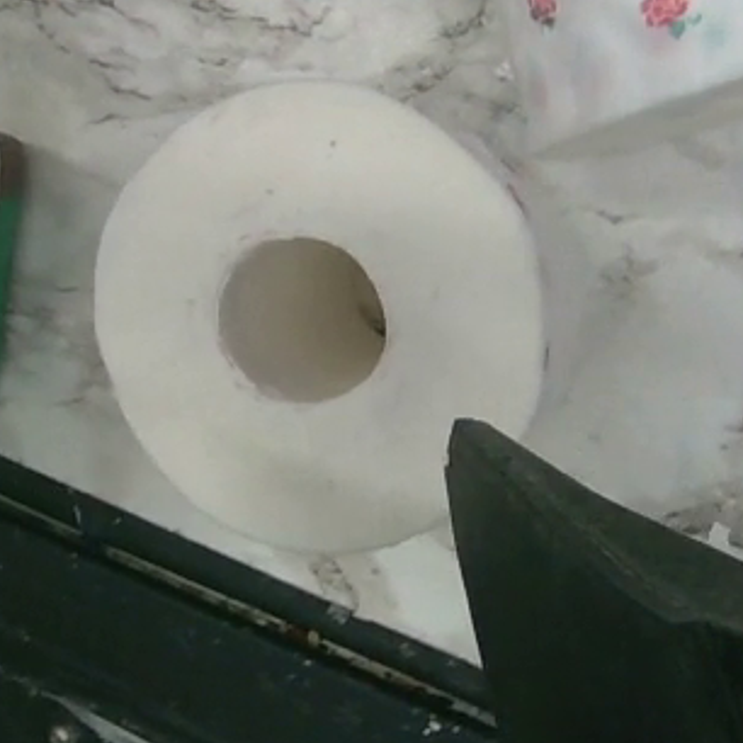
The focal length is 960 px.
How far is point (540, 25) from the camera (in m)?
0.222
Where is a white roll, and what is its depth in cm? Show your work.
Position in the image: (319, 287)
Edge pixels: (169, 477), (468, 151)
Span in pixels = √((468 − 169)² + (477 − 151)²) = 442 px
Physical span ≈ 10.4 cm
Depth = focal length × physical span / span in pixels = 960 × 10.4 / 442 = 22.6 cm
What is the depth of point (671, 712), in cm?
7.3
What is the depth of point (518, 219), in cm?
19.8
